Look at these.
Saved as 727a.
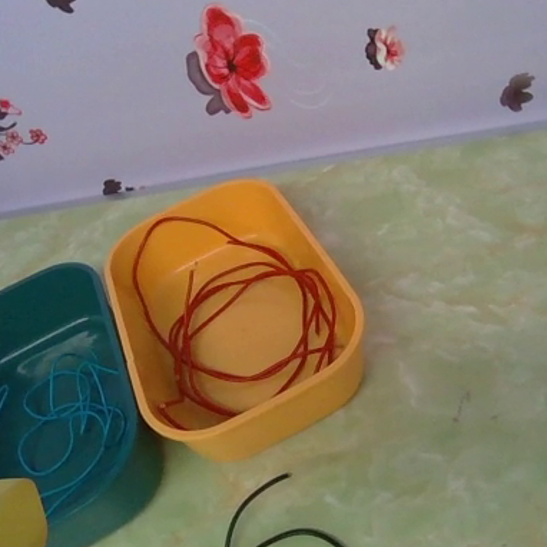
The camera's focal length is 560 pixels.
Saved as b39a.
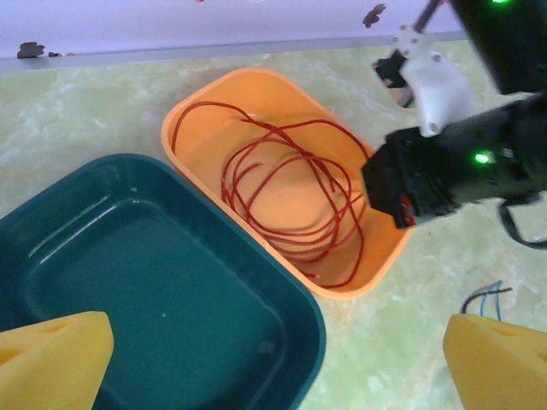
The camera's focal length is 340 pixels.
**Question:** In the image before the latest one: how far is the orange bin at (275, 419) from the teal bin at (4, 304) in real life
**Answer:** The distance is about 0.288 metres.

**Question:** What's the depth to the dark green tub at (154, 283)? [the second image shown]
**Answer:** About 0.301 metres.

